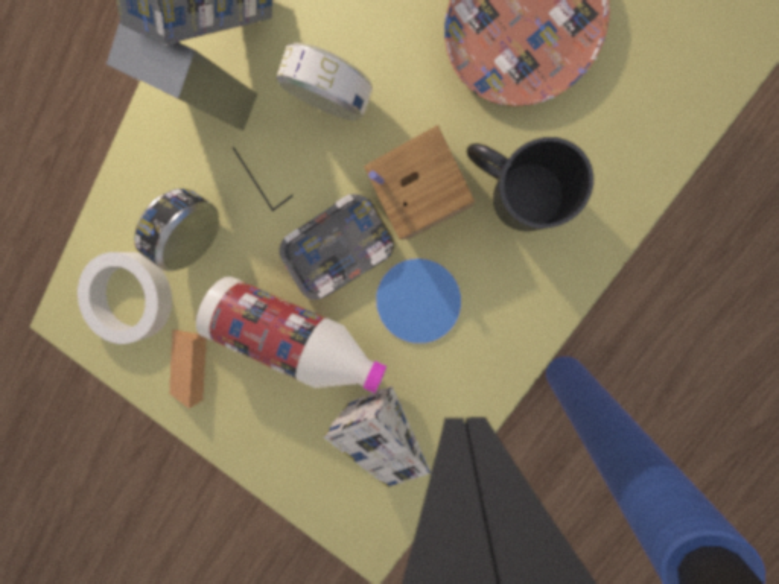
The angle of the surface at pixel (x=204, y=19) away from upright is 0 degrees.
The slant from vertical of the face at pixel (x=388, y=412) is 0 degrees.
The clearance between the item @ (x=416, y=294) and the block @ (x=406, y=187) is 21 millimeters.
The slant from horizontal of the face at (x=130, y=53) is 0 degrees.
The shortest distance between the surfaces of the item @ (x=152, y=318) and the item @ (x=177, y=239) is 31 millimeters.
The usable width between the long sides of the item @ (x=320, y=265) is 64 millimeters.
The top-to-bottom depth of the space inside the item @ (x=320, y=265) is 10 millimeters.
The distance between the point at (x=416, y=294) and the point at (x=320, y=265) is 109 millimeters.
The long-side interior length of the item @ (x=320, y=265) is 102 millimeters.
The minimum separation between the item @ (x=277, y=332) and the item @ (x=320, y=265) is 12 millimeters.
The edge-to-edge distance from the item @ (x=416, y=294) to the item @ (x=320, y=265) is 11 millimeters.
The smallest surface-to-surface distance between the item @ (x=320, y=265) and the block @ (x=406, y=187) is 12 millimeters.
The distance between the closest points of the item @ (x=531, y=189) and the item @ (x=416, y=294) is 73 millimeters.
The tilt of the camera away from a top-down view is 12 degrees.
